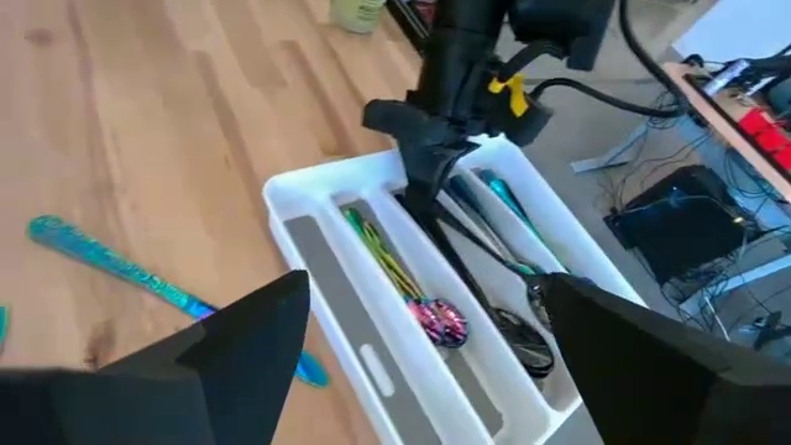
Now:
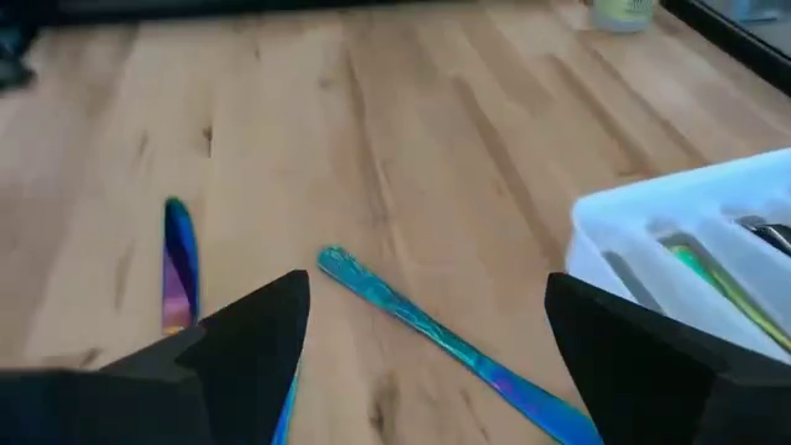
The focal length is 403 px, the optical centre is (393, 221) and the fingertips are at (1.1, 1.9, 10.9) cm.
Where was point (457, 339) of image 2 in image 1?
[173, 288]
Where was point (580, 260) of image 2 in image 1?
[272, 226]
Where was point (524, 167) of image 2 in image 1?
[251, 144]
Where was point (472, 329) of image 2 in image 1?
[188, 279]
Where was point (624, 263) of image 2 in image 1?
[316, 225]
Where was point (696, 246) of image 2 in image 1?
[364, 209]
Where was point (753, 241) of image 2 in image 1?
[396, 208]
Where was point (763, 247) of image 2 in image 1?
[399, 211]
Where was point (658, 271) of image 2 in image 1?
[336, 230]
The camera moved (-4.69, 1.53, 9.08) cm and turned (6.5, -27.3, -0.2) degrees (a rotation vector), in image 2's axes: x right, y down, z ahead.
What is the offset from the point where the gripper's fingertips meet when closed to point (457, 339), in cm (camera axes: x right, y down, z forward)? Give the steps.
Same point in image 1: (173, 288)
Lens distortion: small
Without the rotation = (173, 288) rotated by (-6.5, 27.3, 0.2) degrees = (381, 325)
Shift in x = 381 − 457 = -76 px
Pixels from centre = 381 − 393 = -12 px
Depth = (focal length × move right − pixels from centre × move ahead) / shift = (403 × (-4.69) − (-12) × 9.08) / (-76) = (-1890.07 − (-108.96)) / (-76) = -1781.11 / (-76) = 23.4 cm
Right of the camera = (x − centre x) × depth / focal length = (457 − 393) × 23.4 / 403 = 3.7 cm
Down from the camera = (y − centre y) × depth / focal length = (339 − 221) × 23.4 / 403 = 6.9 cm
From the fingertips = (right, down, depth) − fingertips = (3.7, 6.9, 23.4) − (1.1, 1.9, 10.9) = (2.6, 5.0, 12.5) cm
Between the fingers? no
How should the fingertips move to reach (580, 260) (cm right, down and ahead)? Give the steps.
Same point in image 1: (272, 226)
Lens distortion: small
Without the rotation = (272, 226) rotated by (-6.5, 27.3, 0.2) degrees = (468, 272)
Shift in x = 468 − 580 = -112 px
Pixels from centre = 468 − 393 = 75 px
Depth = (focal length × move right − pixels from centre × move ahead) / shift = (403 × (-4.69) − 75 × 9.08) / (-112) = (-1890.07 − 681) / (-112) = -2571.07 / (-112) = 23.0 cm
Right of the camera = (x − centre x) × depth / focal length = (580 − 393) × 23.0 / 403 = 10.7 cm
Down from the camera = (y − centre y) × depth / focal length = (260 − 221) × 23.0 / 403 = 2.2 cm
From the fingertips = (right, down, depth) − fingertips = (10.7, 2.2, 23.0) − (1.1, 1.9, 10.9) = (9.6, 0.3, 12.1) cm
Between the fingers? no
